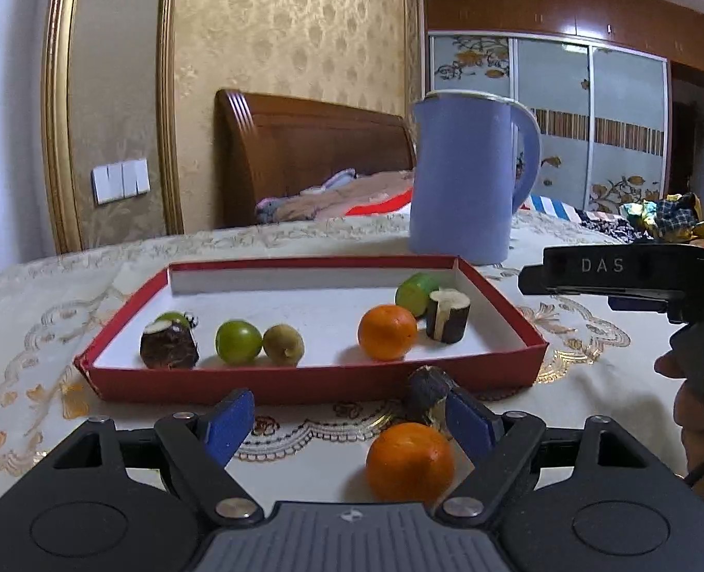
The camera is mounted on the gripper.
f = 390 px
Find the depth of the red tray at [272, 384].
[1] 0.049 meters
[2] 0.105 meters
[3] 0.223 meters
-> 3
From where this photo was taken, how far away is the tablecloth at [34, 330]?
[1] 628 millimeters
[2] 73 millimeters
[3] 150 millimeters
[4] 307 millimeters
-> 4
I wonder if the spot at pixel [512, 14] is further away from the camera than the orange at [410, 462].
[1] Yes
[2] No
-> 1
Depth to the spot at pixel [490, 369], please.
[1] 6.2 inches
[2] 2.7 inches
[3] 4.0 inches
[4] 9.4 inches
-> 4
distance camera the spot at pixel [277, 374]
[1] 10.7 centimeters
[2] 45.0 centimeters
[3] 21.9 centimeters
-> 3
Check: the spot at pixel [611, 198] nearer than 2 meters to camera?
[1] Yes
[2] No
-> 2
